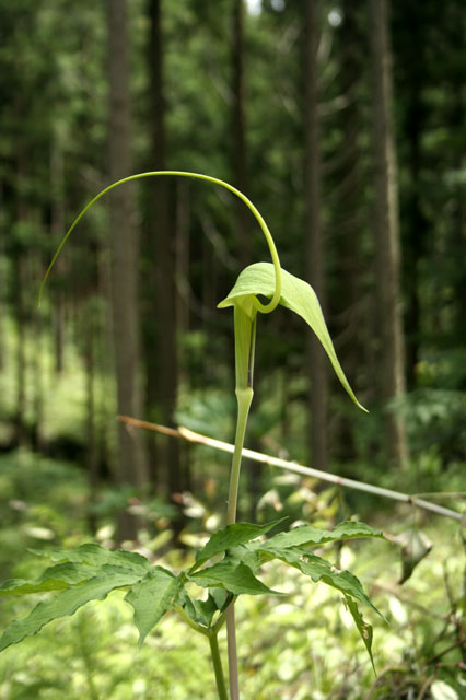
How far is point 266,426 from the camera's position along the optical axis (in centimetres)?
519

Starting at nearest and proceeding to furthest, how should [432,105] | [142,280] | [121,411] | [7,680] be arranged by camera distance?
[7,680] < [121,411] < [432,105] < [142,280]

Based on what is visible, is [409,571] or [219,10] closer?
[409,571]

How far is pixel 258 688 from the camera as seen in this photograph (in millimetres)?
1487

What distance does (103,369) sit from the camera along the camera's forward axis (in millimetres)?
21859

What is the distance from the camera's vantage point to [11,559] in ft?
35.7

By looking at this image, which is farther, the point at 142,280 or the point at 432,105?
the point at 142,280

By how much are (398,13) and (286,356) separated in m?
6.86

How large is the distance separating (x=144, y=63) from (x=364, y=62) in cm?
688

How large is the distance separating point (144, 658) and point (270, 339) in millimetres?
10036

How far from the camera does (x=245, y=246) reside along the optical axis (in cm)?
959

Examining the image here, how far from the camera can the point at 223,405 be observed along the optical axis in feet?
18.2

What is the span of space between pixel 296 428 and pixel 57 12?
55.9 ft

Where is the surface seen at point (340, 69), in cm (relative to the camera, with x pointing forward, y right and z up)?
(1076, 196, 509)

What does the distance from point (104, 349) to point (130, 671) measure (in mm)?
22265

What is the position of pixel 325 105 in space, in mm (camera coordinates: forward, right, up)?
(10469, 1633, 4318)

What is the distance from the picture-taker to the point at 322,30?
9742mm

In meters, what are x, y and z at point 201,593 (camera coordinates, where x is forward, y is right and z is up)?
(1.80, -0.09, -0.74)

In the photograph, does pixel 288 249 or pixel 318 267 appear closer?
pixel 318 267

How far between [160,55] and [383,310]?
609cm

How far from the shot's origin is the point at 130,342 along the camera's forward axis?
24.1 feet

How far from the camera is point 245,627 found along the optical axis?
67.4 inches

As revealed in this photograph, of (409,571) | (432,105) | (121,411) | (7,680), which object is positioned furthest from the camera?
(432,105)
